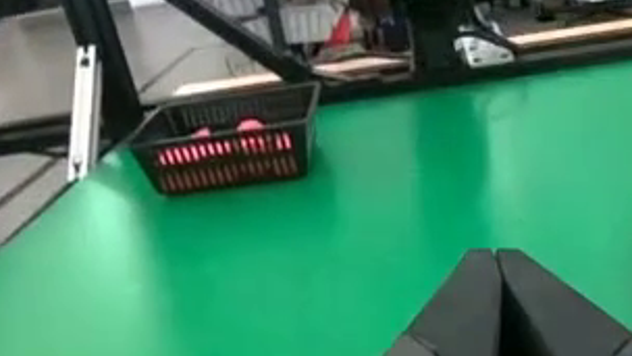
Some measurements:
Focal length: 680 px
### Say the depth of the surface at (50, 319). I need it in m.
0.45m

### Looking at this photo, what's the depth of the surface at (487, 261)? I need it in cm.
10cm

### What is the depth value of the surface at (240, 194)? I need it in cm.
56cm

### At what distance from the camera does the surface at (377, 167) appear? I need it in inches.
22in

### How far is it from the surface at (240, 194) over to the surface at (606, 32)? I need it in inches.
18in

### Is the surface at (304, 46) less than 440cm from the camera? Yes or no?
yes

